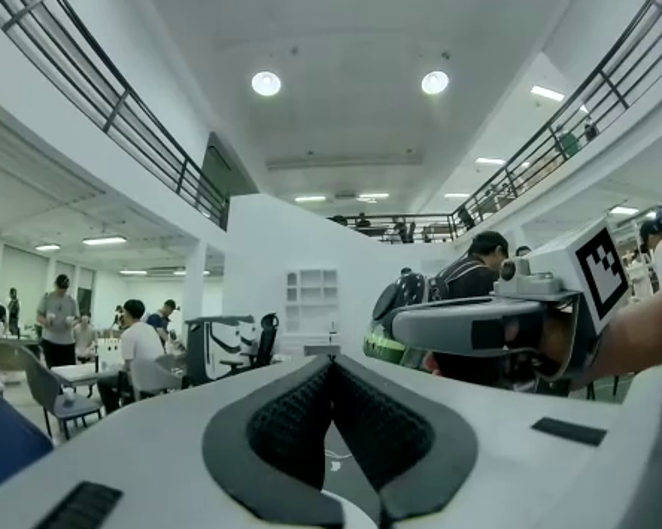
Behind pixel (x=191, y=304), at a greater camera distance, sits pixel (x=275, y=231), by 1.37 m.
Pixel (x=190, y=282) sits 3.63 m from the camera.
The distance between the lens and pixel (x=465, y=178) is 7.39 m.
